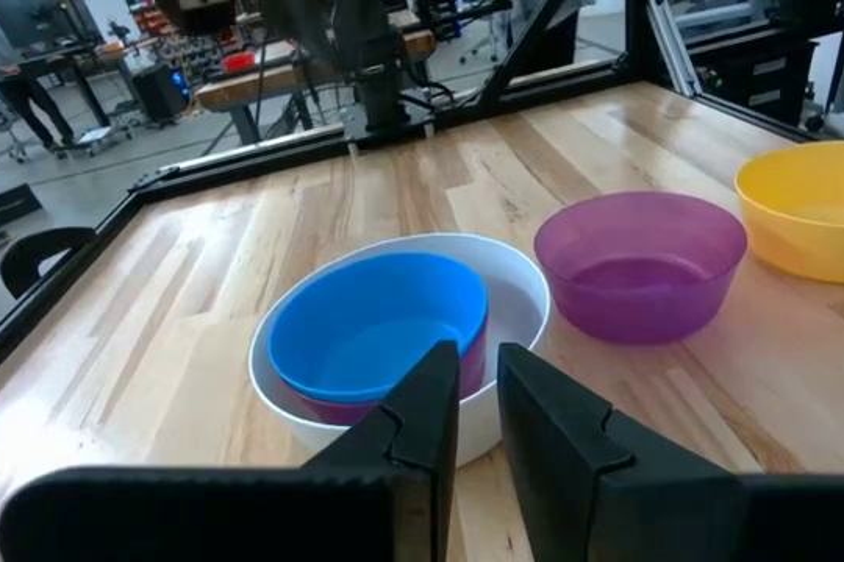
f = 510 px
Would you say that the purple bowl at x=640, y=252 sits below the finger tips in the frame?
No

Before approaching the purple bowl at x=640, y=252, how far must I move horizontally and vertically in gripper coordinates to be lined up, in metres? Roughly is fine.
0.14 m right / 0.05 m down

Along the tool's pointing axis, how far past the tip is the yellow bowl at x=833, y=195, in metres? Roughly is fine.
0.30 m

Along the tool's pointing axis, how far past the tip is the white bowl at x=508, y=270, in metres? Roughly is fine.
0.19 m

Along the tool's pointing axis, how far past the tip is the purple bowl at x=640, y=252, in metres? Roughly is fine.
0.26 m

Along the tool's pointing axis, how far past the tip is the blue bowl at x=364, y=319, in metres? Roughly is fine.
0.21 m

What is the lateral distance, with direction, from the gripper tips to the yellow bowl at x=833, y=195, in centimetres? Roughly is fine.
30 cm right

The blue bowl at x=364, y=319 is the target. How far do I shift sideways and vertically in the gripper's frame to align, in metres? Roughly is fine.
0.06 m left / 0.08 m down

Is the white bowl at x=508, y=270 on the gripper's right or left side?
Right

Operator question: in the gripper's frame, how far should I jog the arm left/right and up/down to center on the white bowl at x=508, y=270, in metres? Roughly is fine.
0.03 m right / 0.04 m down

